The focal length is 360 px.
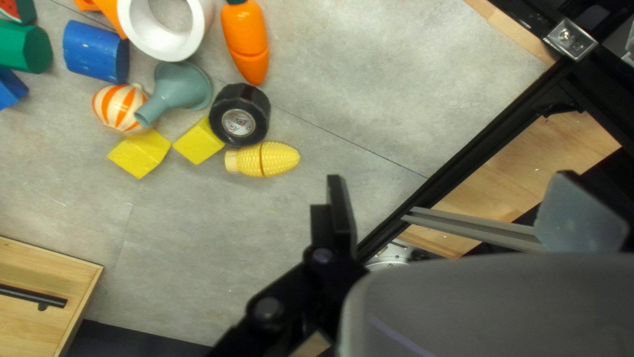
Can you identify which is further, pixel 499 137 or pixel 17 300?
pixel 17 300

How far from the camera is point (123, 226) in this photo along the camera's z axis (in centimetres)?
49.3

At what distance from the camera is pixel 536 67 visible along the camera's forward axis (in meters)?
0.320

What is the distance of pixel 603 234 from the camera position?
0.120 m

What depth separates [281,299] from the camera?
0.097 m

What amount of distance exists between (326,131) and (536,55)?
0.202 meters

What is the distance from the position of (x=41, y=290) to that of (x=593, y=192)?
2.109 ft

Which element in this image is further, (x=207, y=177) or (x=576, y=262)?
(x=207, y=177)

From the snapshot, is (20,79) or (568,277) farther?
(20,79)

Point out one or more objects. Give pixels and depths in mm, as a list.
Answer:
- round toy [116, 105]: 308 mm

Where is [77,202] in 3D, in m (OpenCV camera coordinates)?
(-0.308, 0.027, 0.461)

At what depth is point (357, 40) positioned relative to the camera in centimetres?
30.9

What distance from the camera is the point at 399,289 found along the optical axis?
0.248ft

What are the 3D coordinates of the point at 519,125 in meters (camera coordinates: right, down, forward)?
(0.196, -0.054, 0.340)

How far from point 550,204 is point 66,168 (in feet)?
1.565

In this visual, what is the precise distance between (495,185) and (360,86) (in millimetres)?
208

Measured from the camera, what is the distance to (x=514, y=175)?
404 mm

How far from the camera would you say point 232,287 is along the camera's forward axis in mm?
598
